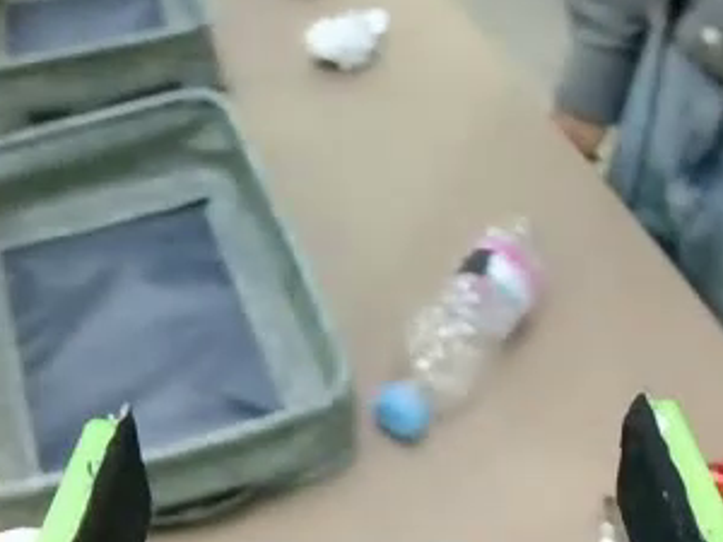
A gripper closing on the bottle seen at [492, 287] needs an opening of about 5.2 cm.
